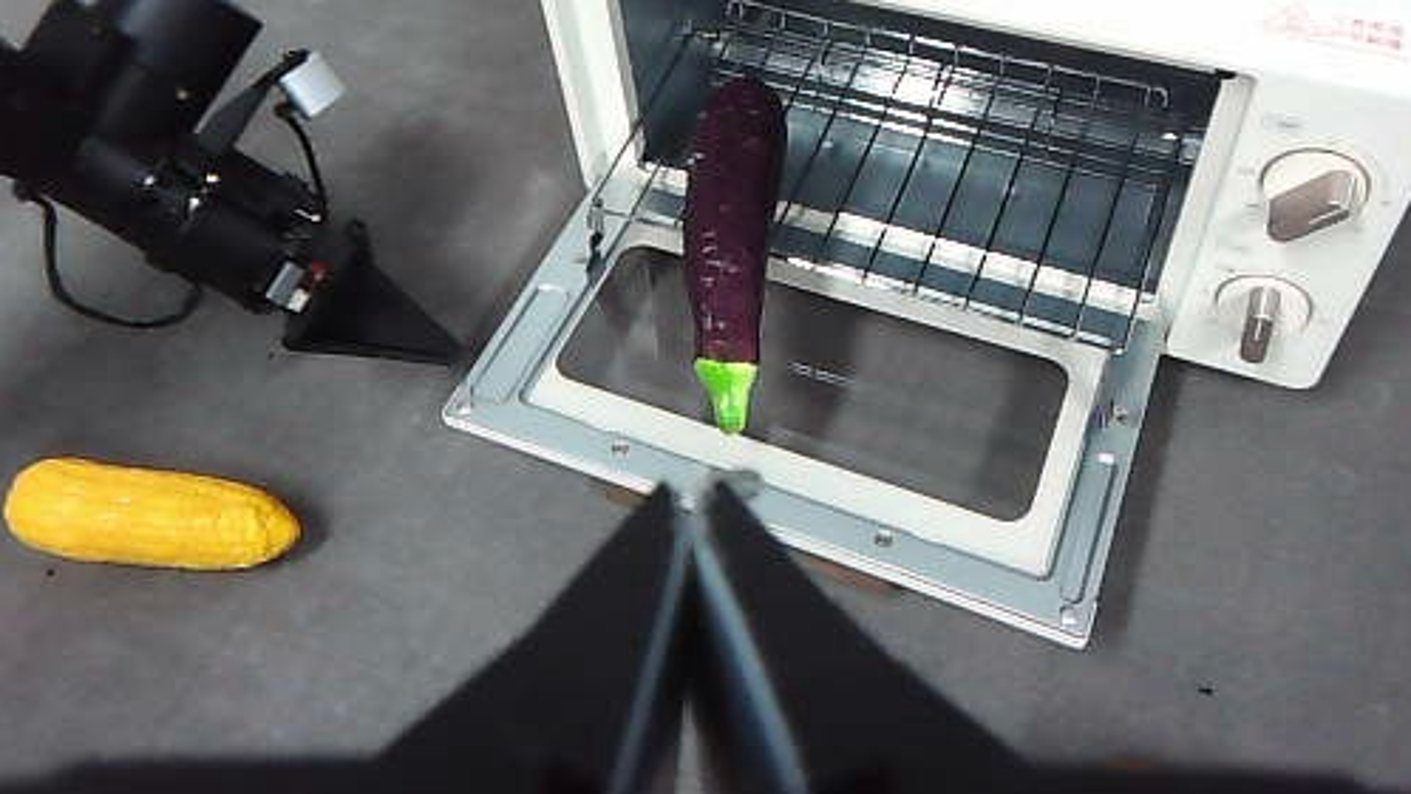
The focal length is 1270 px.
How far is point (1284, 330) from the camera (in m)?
0.535
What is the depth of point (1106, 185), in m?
0.641
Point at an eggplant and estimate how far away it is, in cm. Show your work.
Pixel: (732, 236)
Edges: (685, 247), (766, 257)
Apparent span = sqrt((766 - 685)^2 + (257 - 247)^2) = 82 px
Actual span: about 3.6 cm
Distance = focal length * actual span / apparent span = 1270 * 3.6 / 82 = 55.8 cm
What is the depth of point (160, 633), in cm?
56.4
